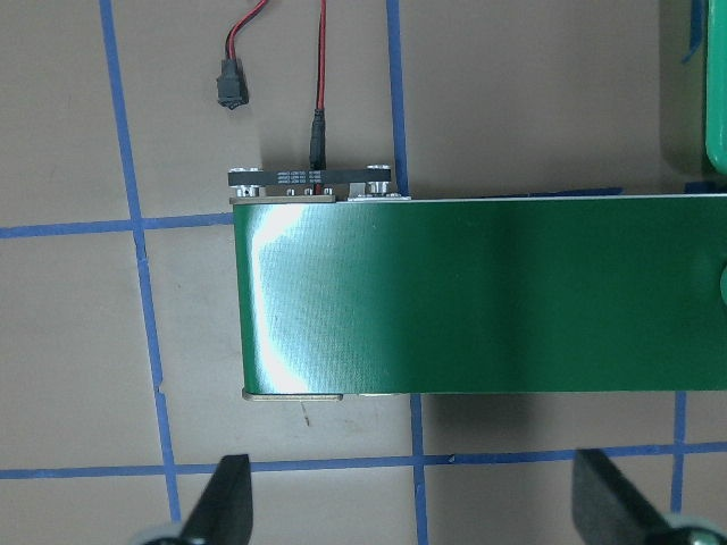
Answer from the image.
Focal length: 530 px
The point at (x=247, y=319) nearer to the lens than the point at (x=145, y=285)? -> Yep
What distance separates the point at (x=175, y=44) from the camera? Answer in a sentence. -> That's 17.5 inches.
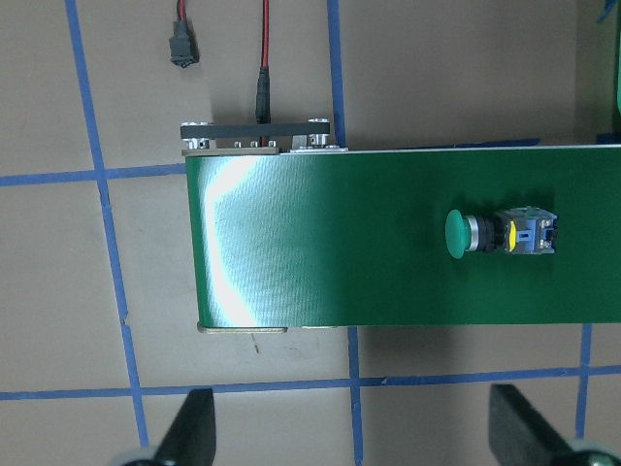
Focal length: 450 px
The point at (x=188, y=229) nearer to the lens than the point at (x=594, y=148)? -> Nope
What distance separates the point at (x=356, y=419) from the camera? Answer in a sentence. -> That's 19.4 inches.
